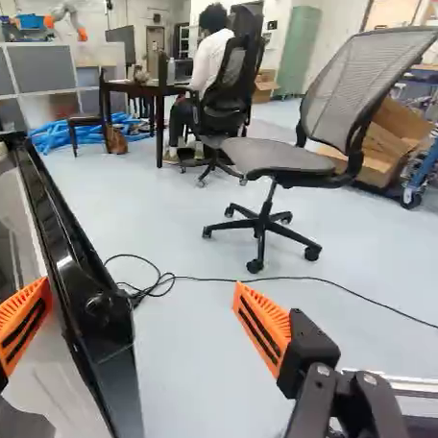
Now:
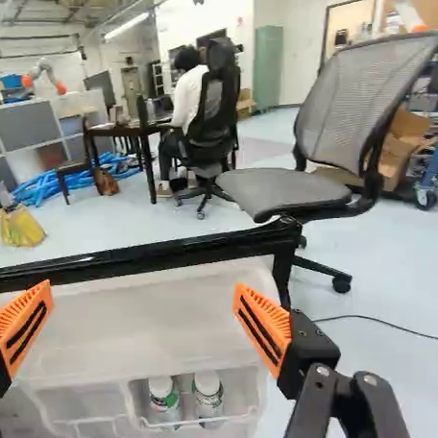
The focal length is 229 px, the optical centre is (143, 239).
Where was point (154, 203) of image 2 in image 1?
[159, 167]
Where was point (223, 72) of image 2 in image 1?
[248, 41]
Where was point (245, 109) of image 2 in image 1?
[267, 91]
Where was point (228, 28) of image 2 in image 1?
[265, 1]
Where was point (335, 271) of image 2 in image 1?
[307, 240]
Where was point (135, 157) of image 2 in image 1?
[148, 121]
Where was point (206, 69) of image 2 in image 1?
[231, 35]
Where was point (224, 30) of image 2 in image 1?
[261, 2]
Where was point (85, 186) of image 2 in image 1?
[95, 142]
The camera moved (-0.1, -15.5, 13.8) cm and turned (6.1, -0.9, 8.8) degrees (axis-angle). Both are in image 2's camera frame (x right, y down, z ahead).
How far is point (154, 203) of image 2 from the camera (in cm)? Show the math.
Same point in image 1: (159, 167)
Lens distortion: small
With the camera's turn undone = (159, 167) rotated by (-6.1, 0.9, -8.8) degrees = (153, 191)
Parallax in y = 191 - 203 = -12 px
Pixels from centre = 191 - 239 = -48 px
Depth = (focal length * move down - pixels from centre * move ahead) / parallax = (229 * (-15.5) - (-48) * 13.8) / (-12) = (-3549.5 - (-662.4)) / (-12) = -2887.1 / (-12) = 240.6 cm
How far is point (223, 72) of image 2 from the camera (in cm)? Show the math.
Same point in image 1: (248, 41)
Lens distortion: too large to triangulate
Depth: about 155.1 cm
